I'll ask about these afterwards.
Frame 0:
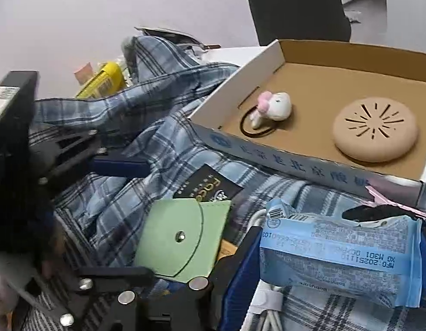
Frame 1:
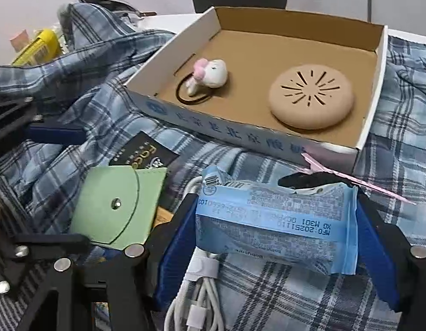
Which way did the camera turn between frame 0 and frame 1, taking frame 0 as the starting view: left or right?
right
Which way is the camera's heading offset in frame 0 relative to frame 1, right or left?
left
